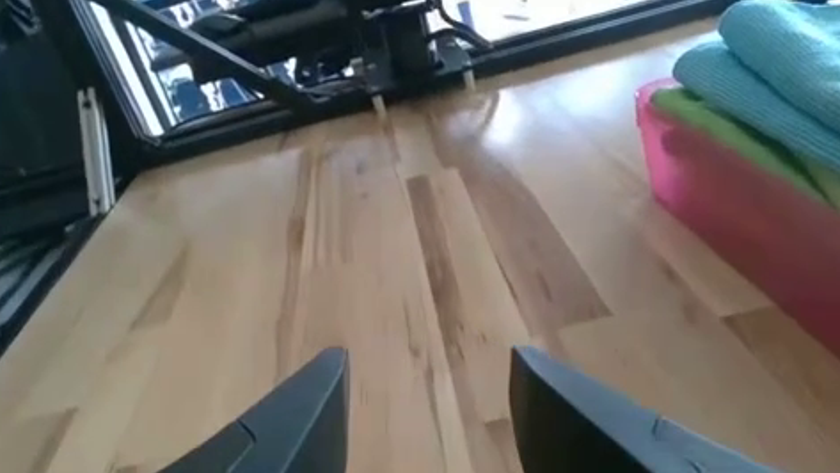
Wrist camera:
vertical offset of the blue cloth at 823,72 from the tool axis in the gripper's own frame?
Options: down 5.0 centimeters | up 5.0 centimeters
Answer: up 5.0 centimeters
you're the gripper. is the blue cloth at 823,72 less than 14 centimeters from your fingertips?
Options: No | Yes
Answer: No
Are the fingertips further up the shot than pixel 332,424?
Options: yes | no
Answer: yes
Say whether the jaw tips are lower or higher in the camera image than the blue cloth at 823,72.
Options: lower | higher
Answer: lower
